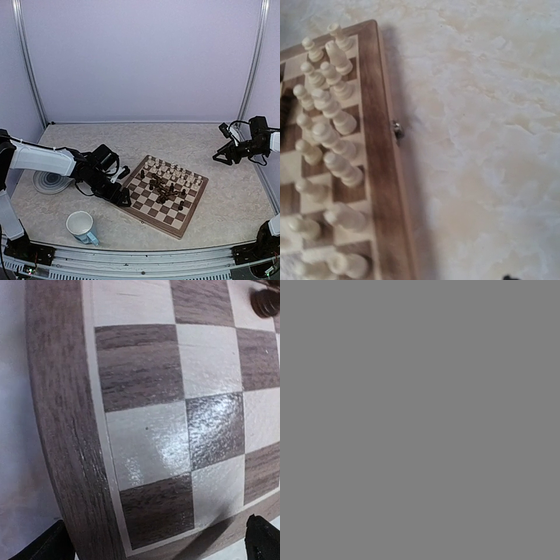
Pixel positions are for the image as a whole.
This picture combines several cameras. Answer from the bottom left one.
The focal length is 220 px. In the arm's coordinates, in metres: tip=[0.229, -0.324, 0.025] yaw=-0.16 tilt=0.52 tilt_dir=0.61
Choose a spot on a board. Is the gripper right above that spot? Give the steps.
Board: pixel (144, 386)
Spot straight below the gripper: (159, 532)
Offset right in the picture ≈ -0.008 m
Offset up in the picture ≈ 0.066 m
Picture right, in the arm's axes = (cos(yaw), sin(yaw)) = (cos(-0.16), sin(-0.16)) = (0.987, -0.159)
Picture up, in the arm's axes = (-sin(yaw), cos(yaw)) = (0.159, 0.987)
Move = offset right · picture right + offset up · picture up = -0.008 · (0.987, -0.159) + 0.066 · (0.159, 0.987) = (0.003, 0.066) m
New position = tip + move = (0.229, -0.324) + (0.003, 0.066) = (0.232, -0.258) m
Length of the move = √(0.003² + 0.066²) = 0.066 m
Lined up (within 0.02 m)? 0.066 ≥ 0.02, so no
